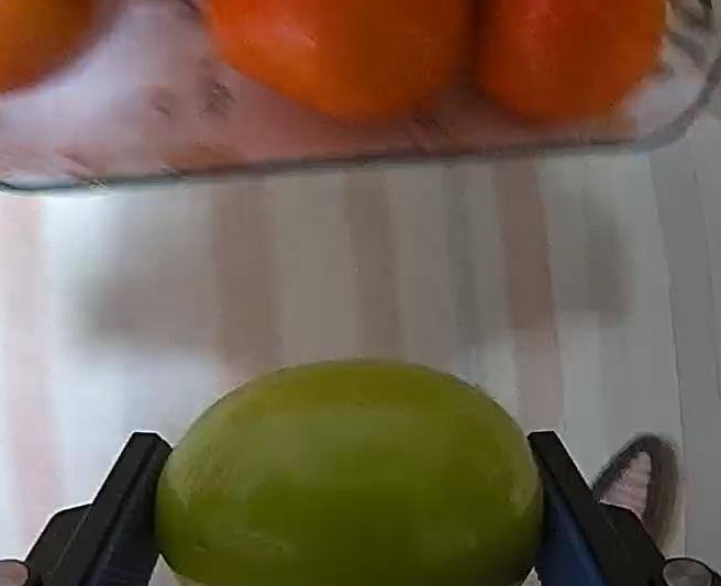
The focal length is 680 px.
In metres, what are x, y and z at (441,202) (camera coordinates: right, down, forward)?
(0.024, -0.027, 0.198)

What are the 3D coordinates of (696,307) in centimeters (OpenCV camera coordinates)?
(11.5, 0.6, 21.0)

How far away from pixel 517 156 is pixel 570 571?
0.475ft

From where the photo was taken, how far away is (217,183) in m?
0.187

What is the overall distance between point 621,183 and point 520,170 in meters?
0.037

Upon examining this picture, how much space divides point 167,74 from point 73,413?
100 millimetres

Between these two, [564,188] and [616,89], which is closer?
[616,89]

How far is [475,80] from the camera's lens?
173 millimetres

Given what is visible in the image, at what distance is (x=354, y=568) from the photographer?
0.083 m

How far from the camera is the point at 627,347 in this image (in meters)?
0.205

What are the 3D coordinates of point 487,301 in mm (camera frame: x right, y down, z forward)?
(38, 3, 198)

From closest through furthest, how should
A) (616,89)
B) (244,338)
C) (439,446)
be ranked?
(439,446)
(616,89)
(244,338)

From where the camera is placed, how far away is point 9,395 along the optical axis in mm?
174

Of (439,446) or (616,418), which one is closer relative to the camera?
(439,446)

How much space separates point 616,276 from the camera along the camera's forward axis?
206mm

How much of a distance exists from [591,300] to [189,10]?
0.152 metres

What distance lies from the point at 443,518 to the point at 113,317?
0.414 feet

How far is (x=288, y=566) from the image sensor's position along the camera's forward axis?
0.276 feet

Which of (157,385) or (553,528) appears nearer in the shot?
(553,528)

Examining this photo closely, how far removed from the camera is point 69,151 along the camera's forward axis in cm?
16.3

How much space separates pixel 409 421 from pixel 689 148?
0.584 ft

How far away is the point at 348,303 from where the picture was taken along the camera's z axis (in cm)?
19.1

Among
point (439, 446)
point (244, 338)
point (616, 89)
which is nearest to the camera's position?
point (439, 446)
